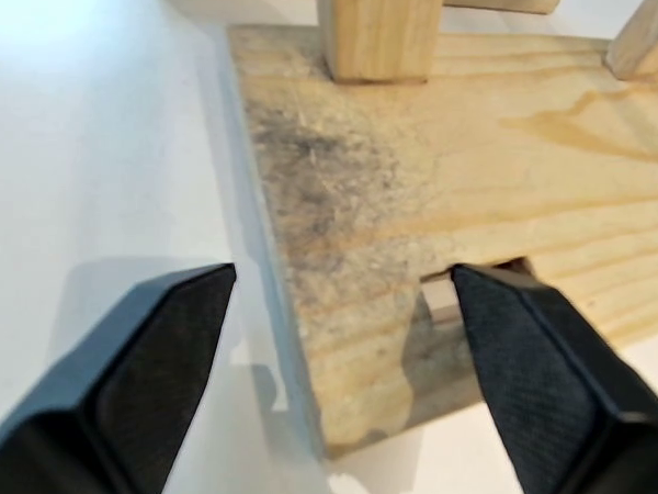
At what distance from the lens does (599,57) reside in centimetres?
18.2

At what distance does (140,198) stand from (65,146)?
0.04m

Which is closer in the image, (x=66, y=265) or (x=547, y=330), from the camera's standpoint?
(x=547, y=330)

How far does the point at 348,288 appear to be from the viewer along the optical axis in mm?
94

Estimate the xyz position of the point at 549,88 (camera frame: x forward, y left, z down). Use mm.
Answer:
(155, -102, -73)

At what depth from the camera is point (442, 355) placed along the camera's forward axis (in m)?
0.09

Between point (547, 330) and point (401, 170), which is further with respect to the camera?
point (401, 170)

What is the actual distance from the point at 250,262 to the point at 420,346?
0.219 ft

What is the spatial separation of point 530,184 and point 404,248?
0.06 meters

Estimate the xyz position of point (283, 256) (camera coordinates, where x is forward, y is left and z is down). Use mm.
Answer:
(96, 13, 3)

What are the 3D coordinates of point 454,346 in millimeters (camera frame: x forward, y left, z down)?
(92, -35, 28)

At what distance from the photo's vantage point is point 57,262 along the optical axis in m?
0.11

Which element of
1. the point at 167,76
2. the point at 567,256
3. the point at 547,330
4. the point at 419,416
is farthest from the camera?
the point at 167,76

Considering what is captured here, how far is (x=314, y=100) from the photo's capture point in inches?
4.89

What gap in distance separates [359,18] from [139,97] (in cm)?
9.8

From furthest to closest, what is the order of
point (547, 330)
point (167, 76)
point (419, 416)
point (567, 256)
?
point (167, 76) → point (567, 256) → point (419, 416) → point (547, 330)

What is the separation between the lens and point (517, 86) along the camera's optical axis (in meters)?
0.15

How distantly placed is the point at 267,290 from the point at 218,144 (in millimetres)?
69

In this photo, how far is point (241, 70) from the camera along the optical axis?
127mm

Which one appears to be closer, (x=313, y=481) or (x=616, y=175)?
(x=313, y=481)

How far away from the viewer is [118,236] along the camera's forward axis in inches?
4.73

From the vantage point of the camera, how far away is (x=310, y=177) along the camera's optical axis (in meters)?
0.11

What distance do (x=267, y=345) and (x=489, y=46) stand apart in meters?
0.17
